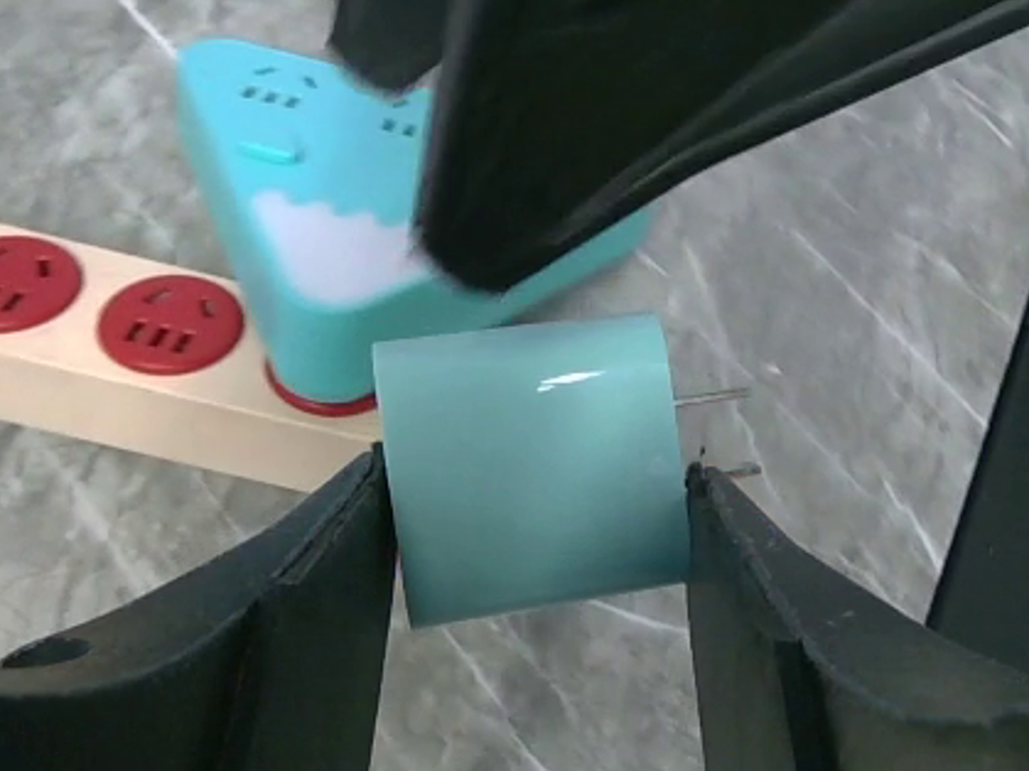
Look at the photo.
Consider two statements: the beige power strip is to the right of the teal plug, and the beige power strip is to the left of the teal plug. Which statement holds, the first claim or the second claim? the second claim
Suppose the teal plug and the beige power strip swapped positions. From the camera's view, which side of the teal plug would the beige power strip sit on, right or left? right
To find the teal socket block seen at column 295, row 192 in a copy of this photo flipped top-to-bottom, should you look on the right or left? left
